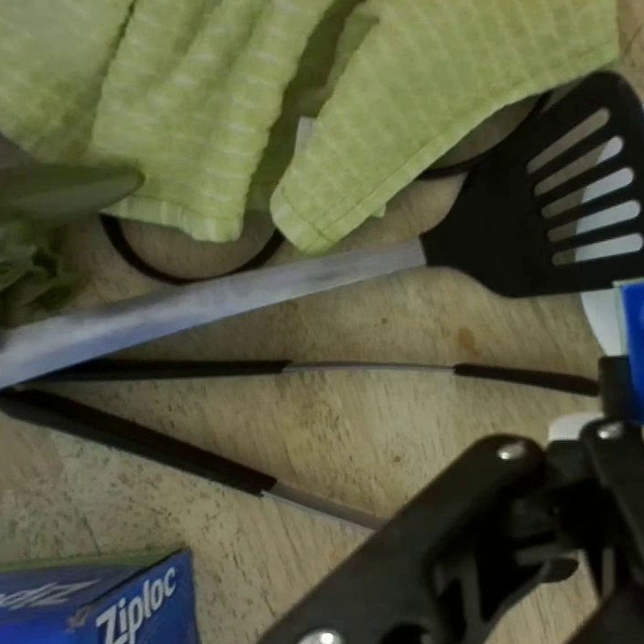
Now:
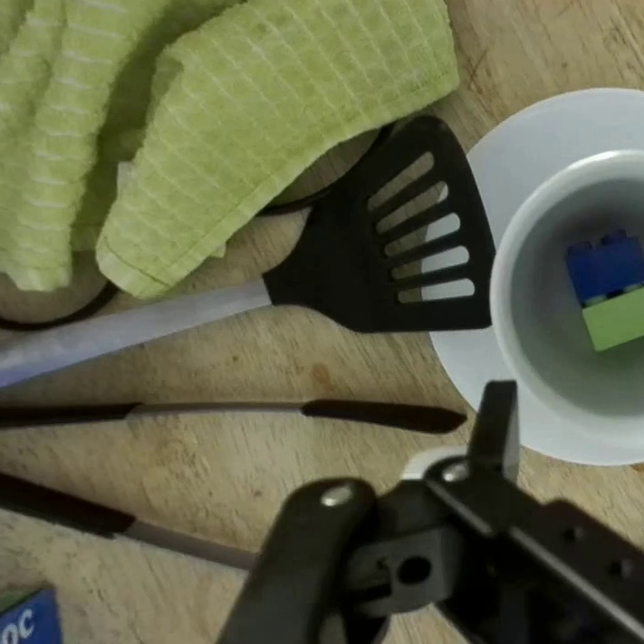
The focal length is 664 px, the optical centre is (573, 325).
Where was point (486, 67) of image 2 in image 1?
[640, 42]
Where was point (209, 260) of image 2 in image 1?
[370, 219]
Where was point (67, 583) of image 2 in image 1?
[204, 547]
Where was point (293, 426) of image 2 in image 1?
[436, 391]
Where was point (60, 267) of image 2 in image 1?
[235, 218]
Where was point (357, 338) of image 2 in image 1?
[503, 303]
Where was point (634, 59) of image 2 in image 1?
out of view
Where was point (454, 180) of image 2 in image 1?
[630, 134]
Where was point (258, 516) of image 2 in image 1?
[396, 483]
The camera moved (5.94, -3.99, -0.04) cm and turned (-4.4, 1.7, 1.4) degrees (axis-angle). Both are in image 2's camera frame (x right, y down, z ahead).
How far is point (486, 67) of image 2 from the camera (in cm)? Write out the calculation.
Same point in image 1: (640, 42)
Lens distortion: small
With the camera's turn undone = (640, 42) rotated by (4.4, -1.7, -1.4) degrees = (614, -21)
Disparity in x = 614 − 486 = 128 px
Pixels from centre = 614 − 573 = 41 px
Depth = (focal length × move right − pixels from centre × move ahead) / disparity = (664 × 5.94 − 41 × (-0.04)) / 128 = (3944.16 − (-1.64)) / 128 = 3945.8 / 128 = 30.8 cm
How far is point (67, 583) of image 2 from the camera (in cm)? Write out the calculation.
Same point in image 1: (204, 547)
Lens distortion: small
With the camera's turn undone = (204, 547) rotated by (4.4, -1.7, -1.4) degrees = (192, 504)
Disparity in x = 192 − 67 = 125 px
Pixels from centre = 192 − 573 = -381 px
Depth = (focal length × move right − pixels from centre × move ahead) / disparity = (664 × 5.94 − (-381) × (-0.04)) / 125 = (3944.16 − 15.24) / 125 = 3928.92 / 125 = 31.4 cm
